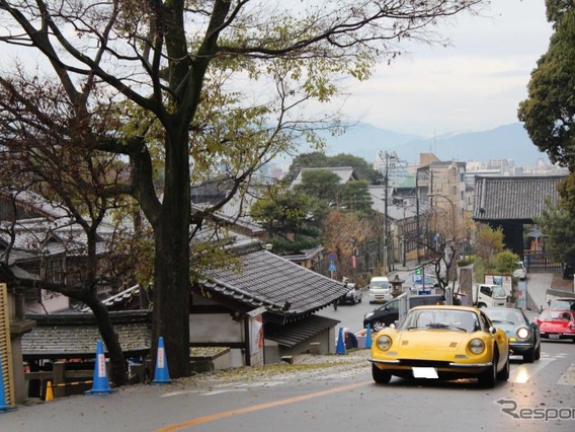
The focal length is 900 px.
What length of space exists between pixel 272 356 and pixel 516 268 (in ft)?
144

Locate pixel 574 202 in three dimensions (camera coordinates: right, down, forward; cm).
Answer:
(1090, -52, 3411)

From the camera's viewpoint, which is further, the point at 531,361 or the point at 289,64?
the point at 531,361

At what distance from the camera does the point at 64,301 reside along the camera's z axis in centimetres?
4057

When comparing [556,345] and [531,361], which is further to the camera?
[556,345]

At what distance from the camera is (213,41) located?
1701cm

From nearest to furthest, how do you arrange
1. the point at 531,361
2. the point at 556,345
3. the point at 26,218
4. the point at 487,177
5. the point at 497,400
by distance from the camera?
the point at 497,400, the point at 531,361, the point at 26,218, the point at 556,345, the point at 487,177

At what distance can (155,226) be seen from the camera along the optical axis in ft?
57.8

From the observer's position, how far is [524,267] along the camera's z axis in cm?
7227

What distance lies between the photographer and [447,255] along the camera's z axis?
76857 millimetres

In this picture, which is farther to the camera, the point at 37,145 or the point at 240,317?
the point at 240,317

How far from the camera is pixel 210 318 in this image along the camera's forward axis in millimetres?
25694

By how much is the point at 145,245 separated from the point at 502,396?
8395 mm

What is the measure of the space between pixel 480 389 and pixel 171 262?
21.5 ft

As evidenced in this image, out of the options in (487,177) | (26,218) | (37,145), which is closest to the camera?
(37,145)

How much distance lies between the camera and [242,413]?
11.1 meters

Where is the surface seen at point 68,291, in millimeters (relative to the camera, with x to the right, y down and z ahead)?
(-4034, 1388, 16675)

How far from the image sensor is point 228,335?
25.5 m

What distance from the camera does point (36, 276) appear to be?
17.0m

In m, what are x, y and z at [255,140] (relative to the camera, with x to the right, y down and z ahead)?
(-0.65, -1.55, 18.54)

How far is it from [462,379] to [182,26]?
8231 mm

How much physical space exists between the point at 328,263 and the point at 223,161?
183 ft

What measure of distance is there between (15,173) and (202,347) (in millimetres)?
10850
